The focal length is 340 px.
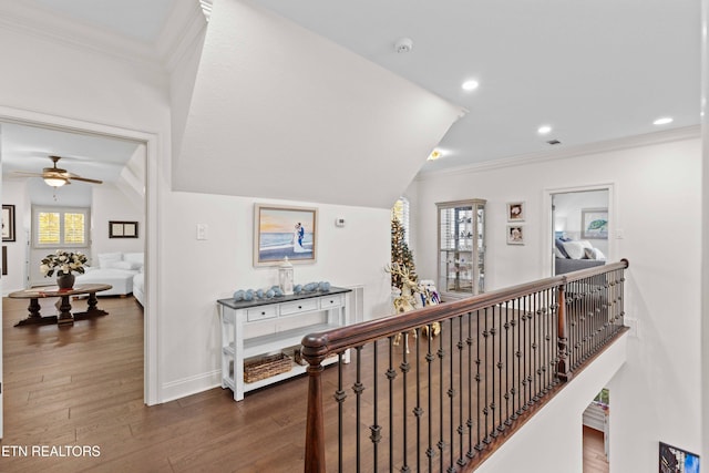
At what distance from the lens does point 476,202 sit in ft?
18.5

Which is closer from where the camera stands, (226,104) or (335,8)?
(335,8)

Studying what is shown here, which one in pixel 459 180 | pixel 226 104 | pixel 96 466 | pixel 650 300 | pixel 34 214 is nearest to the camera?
pixel 96 466

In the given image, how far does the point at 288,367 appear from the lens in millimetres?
2955

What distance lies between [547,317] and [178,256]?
3.00m

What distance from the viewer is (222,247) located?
2914 millimetres

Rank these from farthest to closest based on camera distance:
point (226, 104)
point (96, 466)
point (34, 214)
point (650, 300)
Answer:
point (34, 214), point (650, 300), point (226, 104), point (96, 466)

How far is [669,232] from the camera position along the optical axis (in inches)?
155

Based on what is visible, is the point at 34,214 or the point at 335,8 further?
the point at 34,214

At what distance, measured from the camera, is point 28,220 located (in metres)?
7.82

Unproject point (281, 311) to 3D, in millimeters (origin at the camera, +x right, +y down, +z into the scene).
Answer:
(-625, 649, 2920)

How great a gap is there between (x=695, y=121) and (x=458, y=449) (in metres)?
4.27

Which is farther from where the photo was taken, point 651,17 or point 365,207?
point 365,207

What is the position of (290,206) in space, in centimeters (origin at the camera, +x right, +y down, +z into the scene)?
(-63, -30, 337)

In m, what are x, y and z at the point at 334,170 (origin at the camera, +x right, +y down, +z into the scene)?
(-0.20, -0.66, 3.36)

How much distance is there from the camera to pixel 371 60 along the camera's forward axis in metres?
2.49

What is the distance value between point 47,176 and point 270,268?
163 inches

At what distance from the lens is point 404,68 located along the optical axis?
2.61 metres

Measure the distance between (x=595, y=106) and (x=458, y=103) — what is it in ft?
4.50

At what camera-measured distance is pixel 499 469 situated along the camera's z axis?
2.06 meters

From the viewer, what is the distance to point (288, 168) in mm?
3084

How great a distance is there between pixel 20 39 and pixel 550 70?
3578mm

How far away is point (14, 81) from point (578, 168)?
5.76 meters
